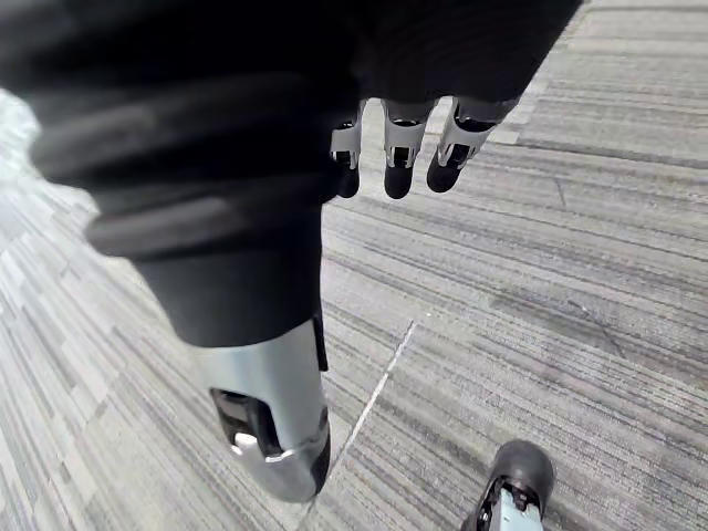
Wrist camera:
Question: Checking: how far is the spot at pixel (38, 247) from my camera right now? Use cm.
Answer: The camera is separated from the spot at pixel (38, 247) by 113.3 cm.

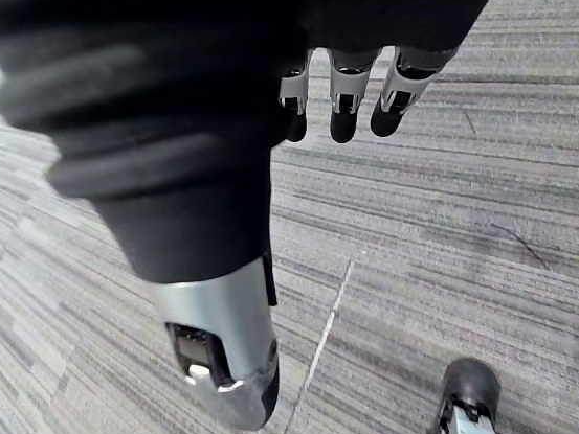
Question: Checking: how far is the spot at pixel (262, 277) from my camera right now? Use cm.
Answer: The camera is separated from the spot at pixel (262, 277) by 7.2 cm.

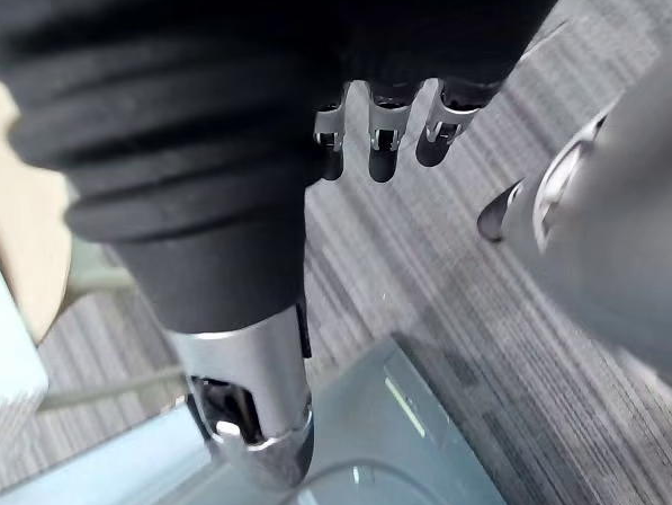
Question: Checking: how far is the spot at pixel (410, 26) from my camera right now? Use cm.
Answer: The camera is separated from the spot at pixel (410, 26) by 6.5 cm.

